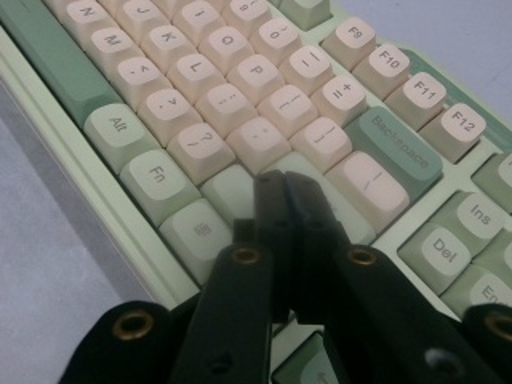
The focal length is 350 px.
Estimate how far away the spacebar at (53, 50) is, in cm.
12.9
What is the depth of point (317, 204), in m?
0.083
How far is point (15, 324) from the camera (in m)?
0.109
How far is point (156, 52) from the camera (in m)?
0.135
